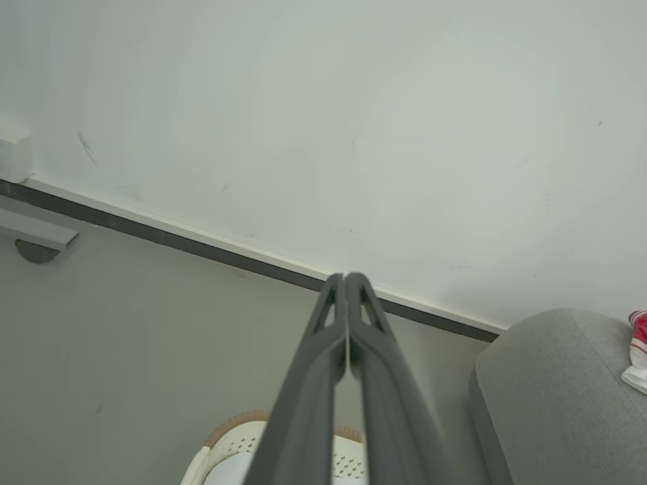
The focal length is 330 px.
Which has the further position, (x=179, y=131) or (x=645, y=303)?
(x=645, y=303)

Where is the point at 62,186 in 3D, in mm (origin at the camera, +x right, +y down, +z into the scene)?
(-539, -115, 690)

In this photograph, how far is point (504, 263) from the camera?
777mm

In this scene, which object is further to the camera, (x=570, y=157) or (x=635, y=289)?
(x=635, y=289)

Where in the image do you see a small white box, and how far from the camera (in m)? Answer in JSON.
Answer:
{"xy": [1, 149], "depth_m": 0.601}

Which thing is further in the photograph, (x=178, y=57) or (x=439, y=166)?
(x=439, y=166)

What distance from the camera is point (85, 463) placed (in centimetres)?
41.4

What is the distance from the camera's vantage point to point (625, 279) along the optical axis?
793mm

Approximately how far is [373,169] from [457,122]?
0.578 feet

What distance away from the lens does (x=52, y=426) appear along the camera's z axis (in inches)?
17.05

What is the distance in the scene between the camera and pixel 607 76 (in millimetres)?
541

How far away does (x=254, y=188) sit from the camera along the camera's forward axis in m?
0.69

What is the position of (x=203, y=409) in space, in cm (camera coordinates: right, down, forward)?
(-19.4, 27.1, 52.2)

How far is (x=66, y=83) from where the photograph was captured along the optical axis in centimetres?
58.1

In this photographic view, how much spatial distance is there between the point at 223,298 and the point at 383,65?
550 millimetres

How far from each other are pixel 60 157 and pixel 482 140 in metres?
0.82

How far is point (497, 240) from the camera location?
0.74 meters

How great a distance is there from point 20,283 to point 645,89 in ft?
3.81
